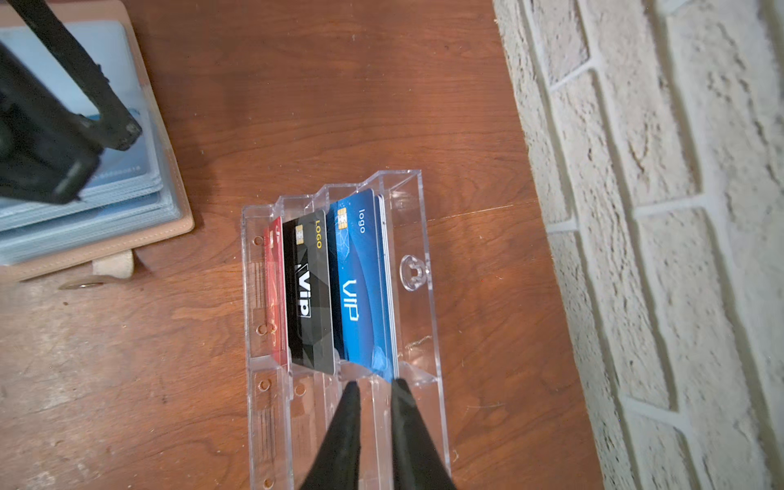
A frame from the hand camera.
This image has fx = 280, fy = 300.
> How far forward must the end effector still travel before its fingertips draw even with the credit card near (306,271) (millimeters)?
about 78 mm
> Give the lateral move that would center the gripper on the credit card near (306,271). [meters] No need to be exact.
left 0.04 m
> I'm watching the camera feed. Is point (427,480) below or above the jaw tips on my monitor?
below
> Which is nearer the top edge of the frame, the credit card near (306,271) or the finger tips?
the credit card near (306,271)
